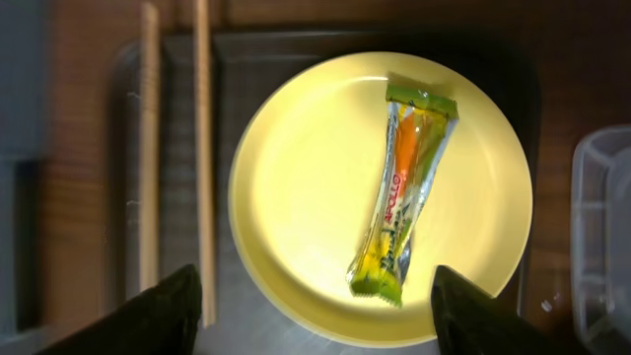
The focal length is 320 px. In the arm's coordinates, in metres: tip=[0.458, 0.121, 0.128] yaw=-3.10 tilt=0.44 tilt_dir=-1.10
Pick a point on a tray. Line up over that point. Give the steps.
Tray: at (259, 58)
Where the gripper would land: (349, 220)
Error right in the image ≈ -0.065 m
Error up in the image ≈ 0.115 m
Image right, in the arm's axes = (cos(yaw), sin(yaw)) = (cos(-3.10), sin(-3.10)) = (-0.999, -0.042)
Image up, in the arm's axes = (-sin(yaw), cos(yaw)) = (0.042, -0.999)
Move = error right × image right + error up × image up = -0.065 × (-0.999, -0.042) + 0.115 × (0.042, -0.999) = (0.070, -0.112) m
Target = tip + move = (0.458, 0.121) + (0.070, -0.112) = (0.528, 0.009) m
Distance to move = √(0.070² + (-0.112)²) = 0.132 m
Lined up already (within 0.02 m)? 0.132 ≥ 0.02, so no
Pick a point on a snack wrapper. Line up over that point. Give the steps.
Snack wrapper: at (421, 112)
Where the gripper would land: (349, 220)
Error right in the image ≈ 0.045 m
Error up in the image ≈ 0.070 m
Image right, in the arm's axes = (cos(yaw), sin(yaw)) = (cos(-3.10), sin(-3.10)) = (-0.999, -0.042)
Image up, in the arm's axes = (-sin(yaw), cos(yaw)) = (0.042, -0.999)
Move = error right × image right + error up × image up = 0.045 × (-0.999, -0.042) + 0.070 × (0.042, -0.999) = (-0.042, -0.072) m
Target = tip + move = (0.458, 0.121) + (-0.042, -0.072) = (0.416, 0.049) m
Distance to move = √((-0.042)² + (-0.072)²) = 0.083 m
Lined up already (within 0.02 m)? 0.083 ≥ 0.02, so no
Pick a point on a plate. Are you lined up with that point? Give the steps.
Plate: at (306, 174)
Where the gripper would land: (349, 220)
Error right in the image ≈ -0.031 m
Error up in the image ≈ 0.032 m
Image right, in the arm's axes = (cos(yaw), sin(yaw)) = (cos(-3.10), sin(-3.10)) = (-0.999, -0.042)
Image up, in the arm's axes = (-sin(yaw), cos(yaw)) = (0.042, -0.999)
Move = error right × image right + error up × image up = -0.031 × (-0.999, -0.042) + 0.032 × (0.042, -0.999) = (0.032, -0.031) m
Target = tip + move = (0.458, 0.121) + (0.032, -0.031) = (0.490, 0.090) m
Distance to move = √(0.032² + (-0.031)²) = 0.045 m
Lined up (within 0.02 m)? 0.045 ≥ 0.02, so no
